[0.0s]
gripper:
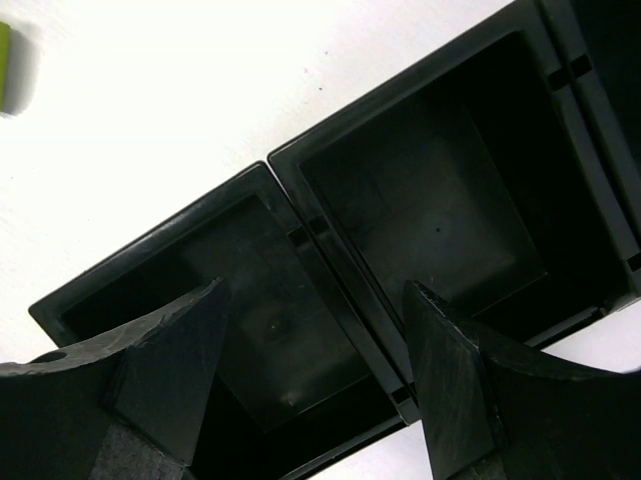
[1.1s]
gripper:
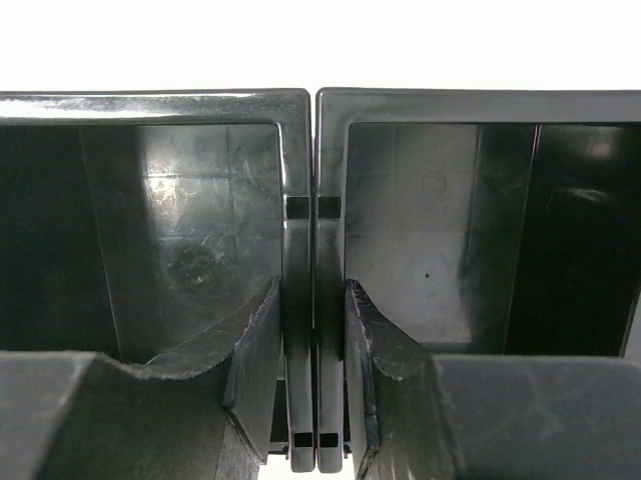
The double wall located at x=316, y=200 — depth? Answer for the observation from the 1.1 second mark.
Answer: 12.3 cm
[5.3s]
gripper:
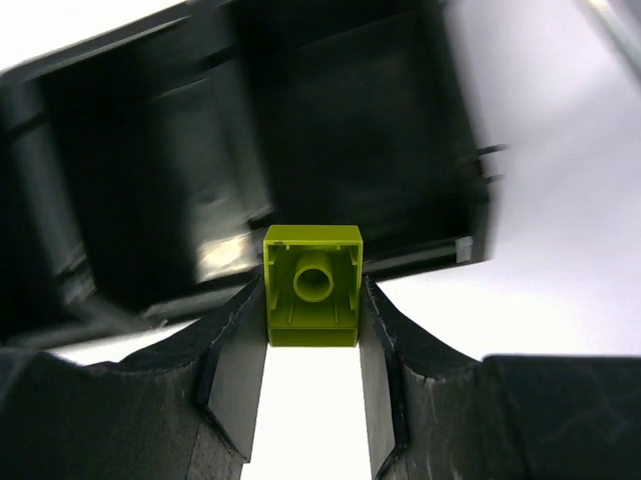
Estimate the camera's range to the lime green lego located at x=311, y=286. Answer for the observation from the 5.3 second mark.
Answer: 14.4 cm
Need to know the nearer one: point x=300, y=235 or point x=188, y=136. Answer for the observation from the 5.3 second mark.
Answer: point x=300, y=235
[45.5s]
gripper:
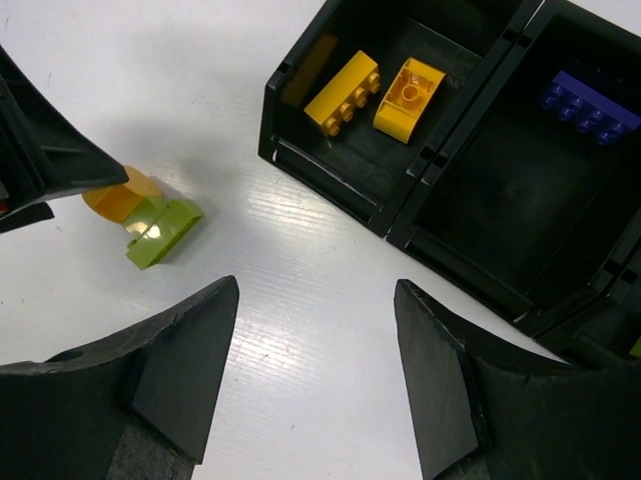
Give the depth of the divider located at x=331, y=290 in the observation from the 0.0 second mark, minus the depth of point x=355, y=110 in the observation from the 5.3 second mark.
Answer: -10.0 cm
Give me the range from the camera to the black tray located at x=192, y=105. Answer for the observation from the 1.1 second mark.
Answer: 11.8 cm
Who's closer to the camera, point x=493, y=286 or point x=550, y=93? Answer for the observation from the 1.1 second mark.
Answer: point x=550, y=93
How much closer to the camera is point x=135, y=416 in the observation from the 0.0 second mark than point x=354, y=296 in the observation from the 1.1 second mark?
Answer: 4.2 cm
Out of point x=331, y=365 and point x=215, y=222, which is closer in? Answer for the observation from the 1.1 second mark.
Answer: point x=331, y=365
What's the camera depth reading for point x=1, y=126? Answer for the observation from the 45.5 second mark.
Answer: 18.9 cm
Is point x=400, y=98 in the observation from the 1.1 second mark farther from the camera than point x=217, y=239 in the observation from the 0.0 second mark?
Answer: no
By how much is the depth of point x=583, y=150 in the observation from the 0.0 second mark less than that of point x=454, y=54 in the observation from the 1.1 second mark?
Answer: 4.8 cm
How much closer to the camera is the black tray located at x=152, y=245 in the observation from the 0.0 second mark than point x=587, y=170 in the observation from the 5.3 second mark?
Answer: 9.4 cm
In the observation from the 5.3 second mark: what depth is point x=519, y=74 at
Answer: 25.5 cm
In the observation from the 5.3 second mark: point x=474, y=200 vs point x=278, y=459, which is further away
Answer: point x=278, y=459
